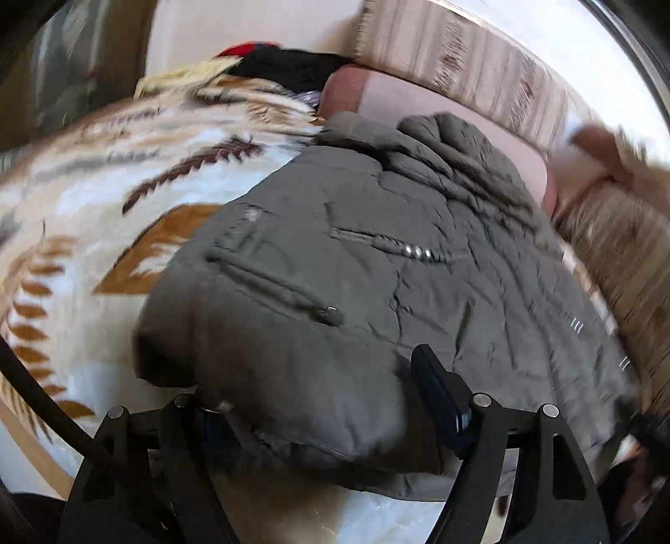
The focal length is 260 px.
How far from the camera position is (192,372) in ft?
0.289

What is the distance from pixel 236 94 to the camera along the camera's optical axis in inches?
18.68

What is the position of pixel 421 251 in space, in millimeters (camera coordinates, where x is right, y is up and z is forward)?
(71, 23, 200)

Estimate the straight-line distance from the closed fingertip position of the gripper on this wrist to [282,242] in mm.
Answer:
69

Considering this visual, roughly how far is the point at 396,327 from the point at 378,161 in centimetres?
26.1

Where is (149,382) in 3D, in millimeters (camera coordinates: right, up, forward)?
(-85, -47, 90)

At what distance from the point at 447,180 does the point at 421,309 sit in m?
0.248

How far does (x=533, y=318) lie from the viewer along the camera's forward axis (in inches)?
6.96

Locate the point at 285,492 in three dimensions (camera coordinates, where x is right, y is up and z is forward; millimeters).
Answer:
(-21, -94, 84)

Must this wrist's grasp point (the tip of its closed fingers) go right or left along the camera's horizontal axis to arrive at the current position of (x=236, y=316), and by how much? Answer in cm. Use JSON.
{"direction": "left", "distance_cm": 3.7}

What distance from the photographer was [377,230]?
202 mm

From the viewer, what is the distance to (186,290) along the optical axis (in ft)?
0.327

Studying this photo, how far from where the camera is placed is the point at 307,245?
0.525 feet

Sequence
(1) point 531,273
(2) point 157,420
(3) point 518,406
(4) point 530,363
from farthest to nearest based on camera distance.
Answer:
(1) point 531,273 → (4) point 530,363 → (3) point 518,406 → (2) point 157,420

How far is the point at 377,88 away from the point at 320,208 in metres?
0.560

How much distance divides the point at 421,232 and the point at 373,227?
49mm

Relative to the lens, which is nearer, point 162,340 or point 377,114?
point 162,340

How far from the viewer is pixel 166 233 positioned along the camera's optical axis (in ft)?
0.521

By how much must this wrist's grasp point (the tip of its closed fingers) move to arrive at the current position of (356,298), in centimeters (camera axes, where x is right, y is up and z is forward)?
(1.3, 2.4, 1.3)

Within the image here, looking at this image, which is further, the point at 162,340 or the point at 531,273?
the point at 531,273

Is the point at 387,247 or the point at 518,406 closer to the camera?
the point at 518,406

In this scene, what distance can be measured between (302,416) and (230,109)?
1.948 ft

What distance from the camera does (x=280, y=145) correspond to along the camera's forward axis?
347 mm

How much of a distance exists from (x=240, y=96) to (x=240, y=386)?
0.651 meters

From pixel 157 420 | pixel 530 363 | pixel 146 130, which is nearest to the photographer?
pixel 157 420

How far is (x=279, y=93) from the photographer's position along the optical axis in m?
0.531

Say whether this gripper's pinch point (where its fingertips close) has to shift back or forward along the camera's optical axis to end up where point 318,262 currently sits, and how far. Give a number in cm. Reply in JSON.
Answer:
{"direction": "forward", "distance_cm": 2.2}
